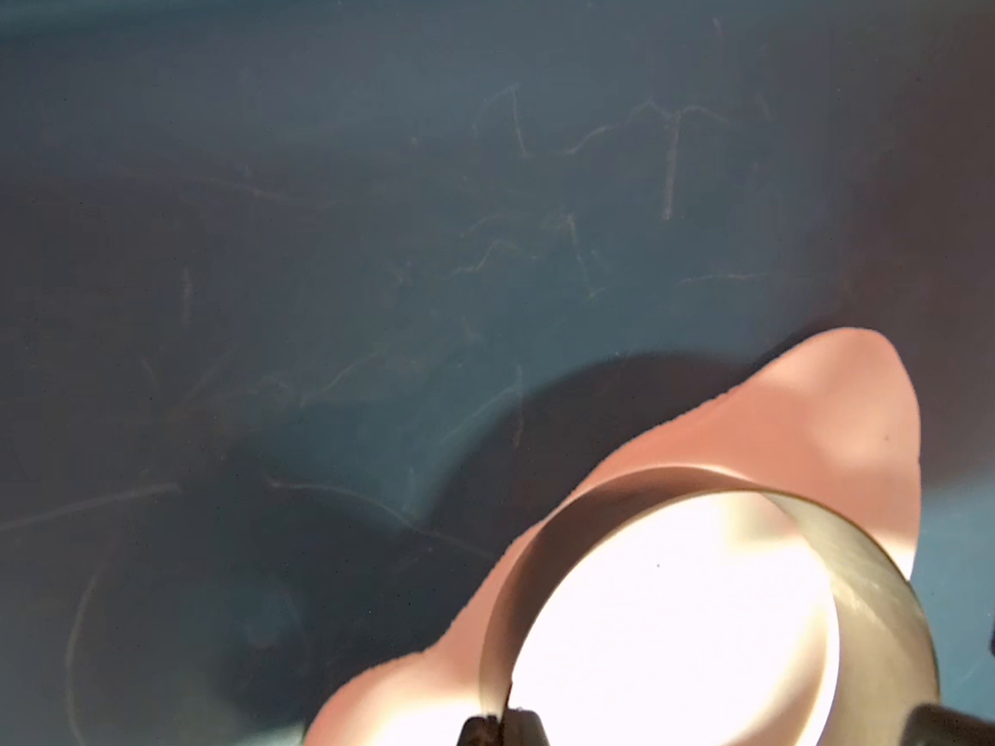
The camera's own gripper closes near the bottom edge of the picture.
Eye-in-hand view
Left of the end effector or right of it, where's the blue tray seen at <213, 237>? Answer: Left
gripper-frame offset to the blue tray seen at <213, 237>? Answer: Left by 5.1 cm, up by 6.8 cm, forward by 4.2 cm
